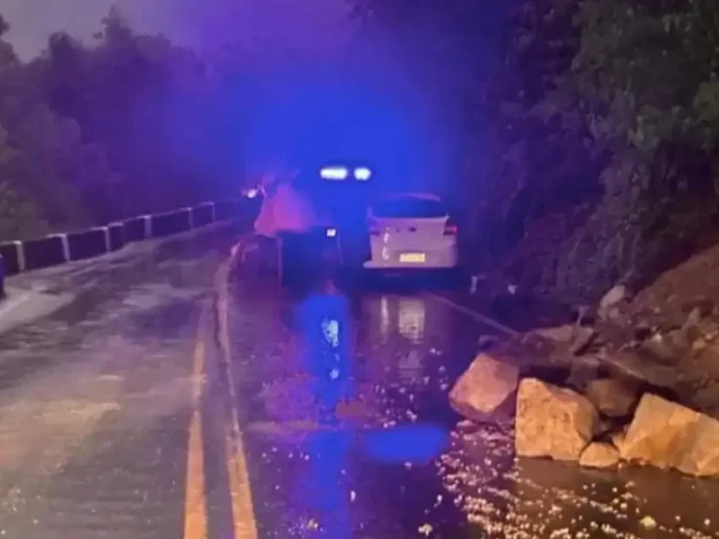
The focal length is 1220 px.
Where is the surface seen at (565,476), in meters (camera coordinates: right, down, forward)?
(1.50, 1.51, 8.91)

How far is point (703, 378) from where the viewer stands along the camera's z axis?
36.2 feet

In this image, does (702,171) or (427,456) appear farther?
(702,171)

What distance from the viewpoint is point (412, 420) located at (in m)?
10.8

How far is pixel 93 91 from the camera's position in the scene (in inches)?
2563

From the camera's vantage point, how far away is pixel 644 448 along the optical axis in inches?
364

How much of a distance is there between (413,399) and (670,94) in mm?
5255

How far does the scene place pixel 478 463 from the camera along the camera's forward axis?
931cm

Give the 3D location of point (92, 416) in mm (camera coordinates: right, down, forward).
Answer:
(-2409, 1326, 11071)

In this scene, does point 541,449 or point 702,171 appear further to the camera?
point 702,171

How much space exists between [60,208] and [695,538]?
44113mm

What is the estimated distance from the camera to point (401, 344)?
1504 cm

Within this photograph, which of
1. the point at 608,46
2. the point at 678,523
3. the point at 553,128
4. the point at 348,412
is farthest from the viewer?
the point at 553,128

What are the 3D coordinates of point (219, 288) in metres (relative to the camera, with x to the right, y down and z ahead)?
(-2.52, 0.34, 22.14)

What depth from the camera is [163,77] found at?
7283 cm

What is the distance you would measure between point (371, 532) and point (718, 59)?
8.35 metres

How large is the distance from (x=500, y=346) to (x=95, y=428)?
4810mm

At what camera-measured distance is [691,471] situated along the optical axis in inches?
353

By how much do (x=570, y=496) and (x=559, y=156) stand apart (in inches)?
596

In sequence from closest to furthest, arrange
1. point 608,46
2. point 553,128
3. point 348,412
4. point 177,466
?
1. point 177,466
2. point 348,412
3. point 608,46
4. point 553,128

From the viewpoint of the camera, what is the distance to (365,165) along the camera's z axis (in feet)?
76.8

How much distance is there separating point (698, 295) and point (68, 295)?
39.5ft

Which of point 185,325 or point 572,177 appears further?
point 572,177
